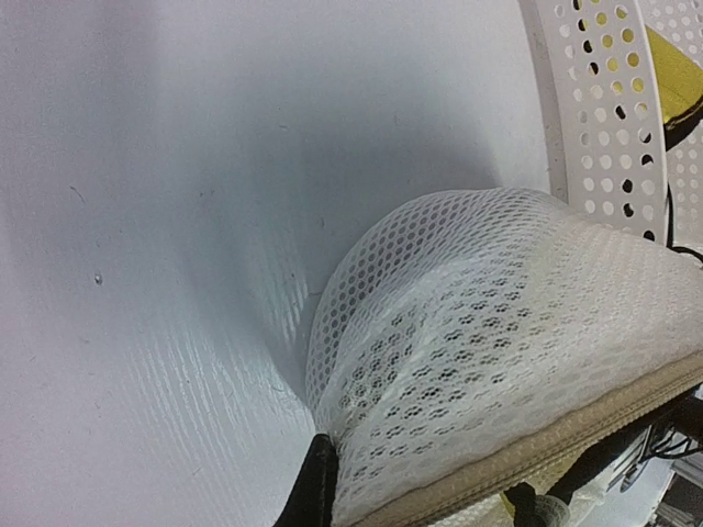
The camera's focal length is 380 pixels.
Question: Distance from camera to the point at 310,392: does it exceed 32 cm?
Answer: No

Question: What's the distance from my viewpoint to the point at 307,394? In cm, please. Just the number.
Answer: 19.1

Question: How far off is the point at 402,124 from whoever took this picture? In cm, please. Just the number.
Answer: 18.3

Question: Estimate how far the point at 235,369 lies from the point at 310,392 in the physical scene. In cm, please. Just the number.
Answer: 4.2

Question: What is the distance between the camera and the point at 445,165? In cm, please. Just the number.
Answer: 19.5

